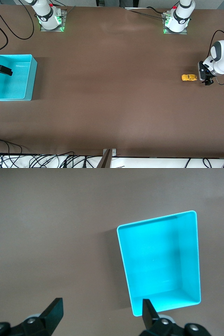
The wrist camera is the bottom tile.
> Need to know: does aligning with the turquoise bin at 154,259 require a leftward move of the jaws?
no
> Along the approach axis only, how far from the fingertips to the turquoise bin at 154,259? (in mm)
Still 364 millimeters.
